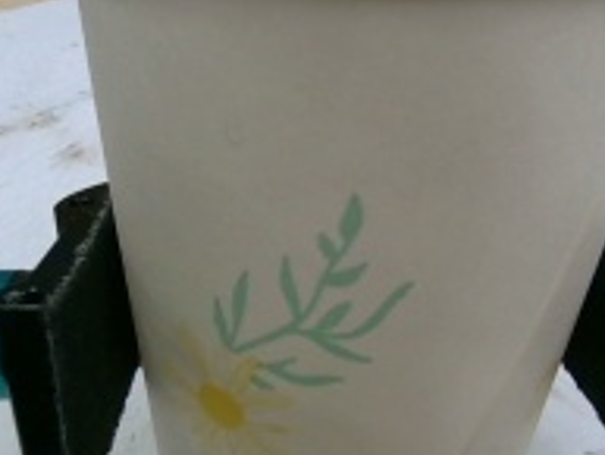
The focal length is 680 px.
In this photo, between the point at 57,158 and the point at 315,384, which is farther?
the point at 57,158

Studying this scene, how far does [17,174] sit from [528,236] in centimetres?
23.8

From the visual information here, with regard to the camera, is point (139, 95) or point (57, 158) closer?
point (139, 95)

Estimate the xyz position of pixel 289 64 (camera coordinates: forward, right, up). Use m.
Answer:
(0.057, -0.001, 0.013)

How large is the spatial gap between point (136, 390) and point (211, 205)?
0.412 ft

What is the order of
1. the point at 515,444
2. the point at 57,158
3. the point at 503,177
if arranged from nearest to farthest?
the point at 503,177 → the point at 515,444 → the point at 57,158

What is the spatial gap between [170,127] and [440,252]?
0.028 m

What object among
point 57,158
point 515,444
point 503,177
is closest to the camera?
point 503,177

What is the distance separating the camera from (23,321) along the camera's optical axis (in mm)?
72

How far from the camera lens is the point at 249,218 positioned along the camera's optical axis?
2.58 inches

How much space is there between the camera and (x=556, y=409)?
171 mm

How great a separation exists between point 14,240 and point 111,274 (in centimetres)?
16.1

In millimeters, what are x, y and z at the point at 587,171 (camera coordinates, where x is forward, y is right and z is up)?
(66, 27, 5)

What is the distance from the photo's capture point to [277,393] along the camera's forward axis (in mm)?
75

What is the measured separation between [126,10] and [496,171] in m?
0.036

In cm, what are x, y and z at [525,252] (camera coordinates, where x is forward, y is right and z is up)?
(6.8, 2.2, -0.3)

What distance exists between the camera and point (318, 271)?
66 mm

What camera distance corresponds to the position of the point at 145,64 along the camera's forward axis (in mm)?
64

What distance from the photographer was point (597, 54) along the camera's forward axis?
0.193 ft

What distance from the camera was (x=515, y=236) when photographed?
0.067 metres

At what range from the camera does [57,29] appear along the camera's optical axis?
14.82 inches

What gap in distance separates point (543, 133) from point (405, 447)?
39mm
